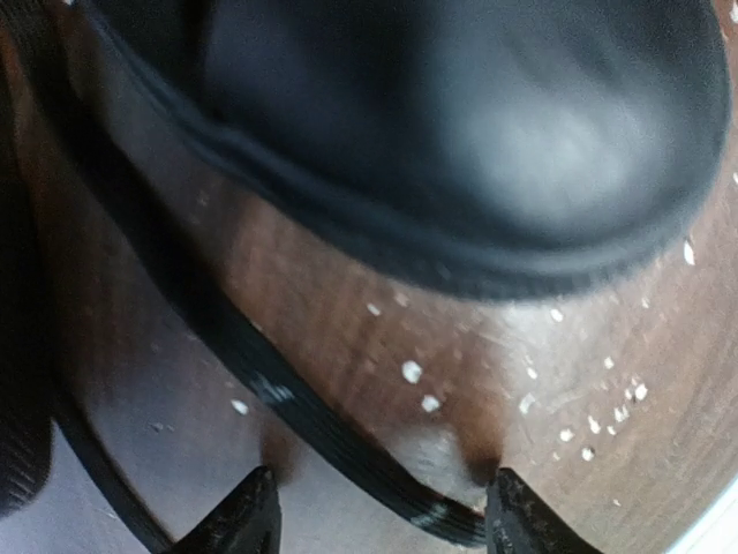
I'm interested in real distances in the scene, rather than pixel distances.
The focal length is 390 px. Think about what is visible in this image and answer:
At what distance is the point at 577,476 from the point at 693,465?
0.190 feet

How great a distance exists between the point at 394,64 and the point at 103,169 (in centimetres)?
6.5

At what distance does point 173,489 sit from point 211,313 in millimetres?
66

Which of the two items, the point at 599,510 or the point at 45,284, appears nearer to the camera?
the point at 45,284

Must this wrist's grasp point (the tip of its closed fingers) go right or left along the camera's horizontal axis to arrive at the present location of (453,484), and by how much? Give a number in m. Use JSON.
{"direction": "right", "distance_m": 0.019}

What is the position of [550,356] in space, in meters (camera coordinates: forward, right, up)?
(0.083, 0.040, -0.015)

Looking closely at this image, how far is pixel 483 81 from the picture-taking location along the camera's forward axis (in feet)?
0.208

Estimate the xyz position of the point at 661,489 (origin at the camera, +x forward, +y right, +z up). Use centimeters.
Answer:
(10.3, 10.4, -7.4)

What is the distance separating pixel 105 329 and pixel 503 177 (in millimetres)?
98

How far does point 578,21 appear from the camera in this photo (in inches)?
2.31

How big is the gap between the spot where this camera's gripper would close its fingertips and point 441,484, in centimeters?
1.6

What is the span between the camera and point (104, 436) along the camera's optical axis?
0.092 m

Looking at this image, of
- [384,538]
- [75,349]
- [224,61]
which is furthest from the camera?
[384,538]

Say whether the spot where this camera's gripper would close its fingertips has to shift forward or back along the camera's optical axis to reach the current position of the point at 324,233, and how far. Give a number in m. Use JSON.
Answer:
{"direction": "back", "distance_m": 0.020}

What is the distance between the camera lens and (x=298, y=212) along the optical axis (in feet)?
0.235

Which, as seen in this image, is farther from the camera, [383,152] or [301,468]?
[301,468]

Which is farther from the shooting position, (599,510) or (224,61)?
(599,510)

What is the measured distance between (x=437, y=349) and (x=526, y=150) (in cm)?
4.5

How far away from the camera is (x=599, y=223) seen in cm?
7.3

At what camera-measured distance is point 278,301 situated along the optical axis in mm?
78

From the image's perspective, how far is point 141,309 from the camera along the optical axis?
0.078m

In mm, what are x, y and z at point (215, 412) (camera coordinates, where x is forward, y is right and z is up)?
(87, -41, -31)

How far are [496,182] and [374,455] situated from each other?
0.226ft

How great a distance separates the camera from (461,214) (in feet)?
0.236

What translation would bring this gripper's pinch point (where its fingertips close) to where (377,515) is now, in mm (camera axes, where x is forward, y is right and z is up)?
(6, -2, -12)

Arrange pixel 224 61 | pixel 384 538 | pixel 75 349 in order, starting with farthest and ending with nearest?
pixel 384 538, pixel 75 349, pixel 224 61

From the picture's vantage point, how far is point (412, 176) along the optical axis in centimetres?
6.9
